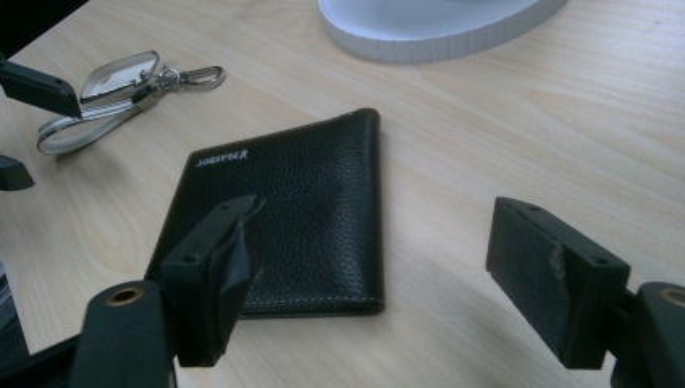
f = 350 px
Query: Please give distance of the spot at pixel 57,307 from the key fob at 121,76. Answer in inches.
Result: 7.1in.
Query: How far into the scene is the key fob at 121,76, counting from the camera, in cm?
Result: 27.9cm.
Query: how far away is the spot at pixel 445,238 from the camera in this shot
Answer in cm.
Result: 14.6cm.
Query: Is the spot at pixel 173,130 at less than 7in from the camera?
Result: Nope.
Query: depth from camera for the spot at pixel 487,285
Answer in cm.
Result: 13.1cm.
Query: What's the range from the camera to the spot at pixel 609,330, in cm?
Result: 6.6cm.
